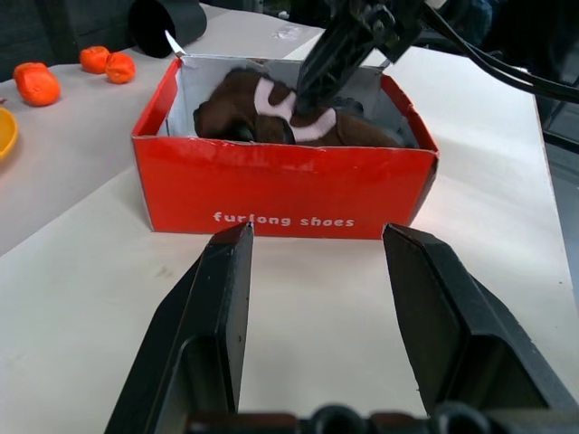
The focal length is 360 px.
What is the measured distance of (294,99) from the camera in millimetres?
263

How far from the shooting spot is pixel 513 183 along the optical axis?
1.160 feet

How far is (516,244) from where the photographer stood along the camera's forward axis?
0.937 feet

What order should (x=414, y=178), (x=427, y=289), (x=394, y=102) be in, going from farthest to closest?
1. (x=394, y=102)
2. (x=414, y=178)
3. (x=427, y=289)

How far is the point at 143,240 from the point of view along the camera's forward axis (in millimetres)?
247

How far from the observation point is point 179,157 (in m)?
0.217

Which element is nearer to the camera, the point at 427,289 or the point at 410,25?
the point at 427,289

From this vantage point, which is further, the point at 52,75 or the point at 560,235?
the point at 52,75

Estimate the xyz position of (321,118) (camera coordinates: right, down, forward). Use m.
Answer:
(0.023, -0.072, 0.258)

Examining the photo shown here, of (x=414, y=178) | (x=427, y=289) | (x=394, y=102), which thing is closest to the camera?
(x=427, y=289)

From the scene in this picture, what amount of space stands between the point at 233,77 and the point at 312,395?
0.776 feet

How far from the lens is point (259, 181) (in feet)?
0.758

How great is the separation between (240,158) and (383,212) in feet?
0.357

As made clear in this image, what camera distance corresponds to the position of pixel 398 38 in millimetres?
218

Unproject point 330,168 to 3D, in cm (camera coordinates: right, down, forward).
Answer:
(2.6, -3.2, 22.8)

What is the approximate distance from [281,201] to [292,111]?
0.069 meters

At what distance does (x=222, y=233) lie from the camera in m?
0.086

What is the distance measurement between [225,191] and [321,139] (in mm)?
77

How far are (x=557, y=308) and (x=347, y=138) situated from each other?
0.185 m

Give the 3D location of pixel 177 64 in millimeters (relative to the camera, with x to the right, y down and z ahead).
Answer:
(-98, -134, 309)

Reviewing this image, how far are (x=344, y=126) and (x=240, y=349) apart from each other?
211mm

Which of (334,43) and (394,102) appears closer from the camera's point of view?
(334,43)

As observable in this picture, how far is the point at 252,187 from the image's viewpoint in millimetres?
234
